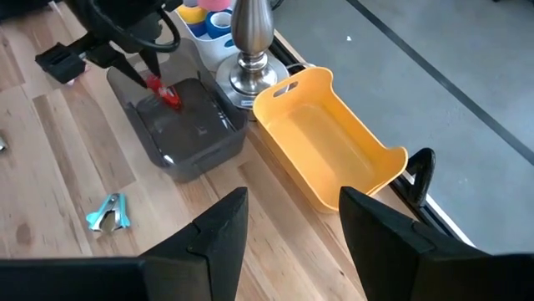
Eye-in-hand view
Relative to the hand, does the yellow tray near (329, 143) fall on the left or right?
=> right
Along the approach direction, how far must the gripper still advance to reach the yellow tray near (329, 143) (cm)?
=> 32.6 cm
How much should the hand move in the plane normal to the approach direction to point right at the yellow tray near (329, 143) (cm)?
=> 8.2 cm right; 9.0 cm down
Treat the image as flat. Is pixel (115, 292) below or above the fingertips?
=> below
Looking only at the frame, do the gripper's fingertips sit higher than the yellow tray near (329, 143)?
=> no
